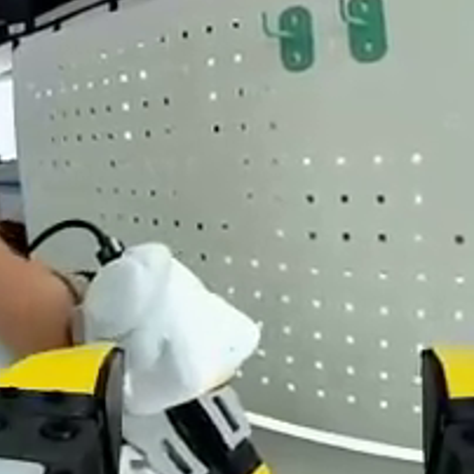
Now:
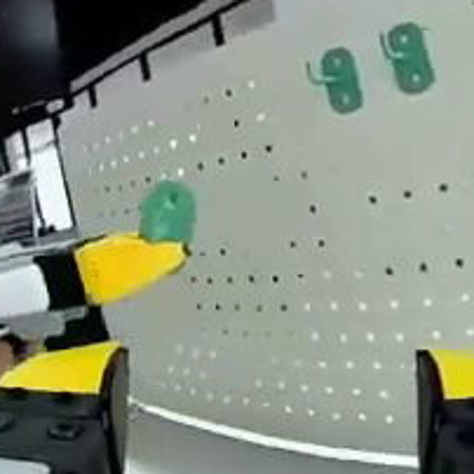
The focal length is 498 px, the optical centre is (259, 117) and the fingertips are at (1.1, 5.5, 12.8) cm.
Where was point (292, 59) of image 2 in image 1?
[250, 9]
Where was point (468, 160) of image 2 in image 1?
[409, 138]
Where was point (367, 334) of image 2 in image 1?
[283, 296]
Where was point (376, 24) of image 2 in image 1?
out of view
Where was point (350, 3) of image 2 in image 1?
out of view
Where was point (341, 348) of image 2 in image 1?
[253, 305]
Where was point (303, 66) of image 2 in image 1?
[260, 17]
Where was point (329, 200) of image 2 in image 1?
[264, 155]
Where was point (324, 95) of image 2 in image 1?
[277, 49]
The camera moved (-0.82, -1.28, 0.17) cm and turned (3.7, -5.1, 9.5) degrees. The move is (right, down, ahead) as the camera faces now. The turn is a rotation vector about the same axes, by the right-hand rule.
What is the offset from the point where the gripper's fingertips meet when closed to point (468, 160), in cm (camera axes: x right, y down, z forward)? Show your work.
In image 1: (409, 138)
Lens distortion: too large to triangulate
Depth ≈ 28.8 cm
Right of the camera ≈ 12.9 cm
Down from the camera ≈ 2.6 cm
From the fingertips = (right, down, depth) - fingertips = (12.9, 2.6, 28.8) - (1.1, 5.5, 12.8) = (11.8, -2.9, 16.0) cm
If I closed now, would that point be between the fingertips? no
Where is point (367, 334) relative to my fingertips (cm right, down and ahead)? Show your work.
In image 1: (283, 296)
Lens distortion: too large to triangulate
Depth ≈ 34.0 cm
Right of the camera ≈ 8.0 cm
Down from the camera ≈ 16.1 cm
From the fingertips = (right, down, depth) - fingertips = (8.0, 16.1, 34.0) - (1.1, 5.5, 12.8) = (6.9, 10.6, 21.2) cm
If I closed now, would that point be between the fingertips? no
